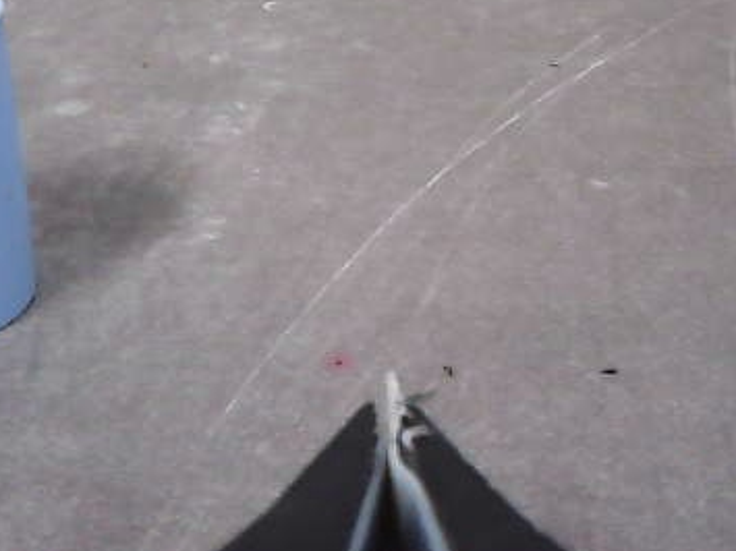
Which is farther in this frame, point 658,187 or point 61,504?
point 658,187

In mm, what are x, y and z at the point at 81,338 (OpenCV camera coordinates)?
(-99, 22, 327)

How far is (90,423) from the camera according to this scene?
294 mm

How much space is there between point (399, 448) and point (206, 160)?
1.077 feet

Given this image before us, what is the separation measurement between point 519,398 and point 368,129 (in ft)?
0.615

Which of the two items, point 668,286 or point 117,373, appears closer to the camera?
point 117,373

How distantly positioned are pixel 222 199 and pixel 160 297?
0.067 metres

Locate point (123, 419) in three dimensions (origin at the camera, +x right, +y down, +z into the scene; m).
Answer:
(-0.076, 0.045, 0.294)

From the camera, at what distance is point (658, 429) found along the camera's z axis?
280 millimetres

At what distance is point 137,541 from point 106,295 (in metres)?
0.115

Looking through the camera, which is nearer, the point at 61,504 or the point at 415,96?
the point at 61,504

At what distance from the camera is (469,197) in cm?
38.8

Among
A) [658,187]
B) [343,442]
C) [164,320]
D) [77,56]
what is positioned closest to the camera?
[343,442]

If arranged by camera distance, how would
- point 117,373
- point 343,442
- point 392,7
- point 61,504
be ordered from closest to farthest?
point 343,442 < point 61,504 < point 117,373 < point 392,7

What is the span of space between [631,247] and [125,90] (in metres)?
0.274

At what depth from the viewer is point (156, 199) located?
397mm

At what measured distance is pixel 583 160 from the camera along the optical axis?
0.409m

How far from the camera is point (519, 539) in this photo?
0.300 feet

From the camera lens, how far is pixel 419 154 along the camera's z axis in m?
0.419

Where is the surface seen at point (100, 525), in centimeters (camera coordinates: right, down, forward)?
(-7.3, 6.9, 26.2)

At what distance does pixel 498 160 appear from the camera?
0.413 metres

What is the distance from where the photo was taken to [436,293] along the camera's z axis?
0.338 m

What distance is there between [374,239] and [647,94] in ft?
0.588
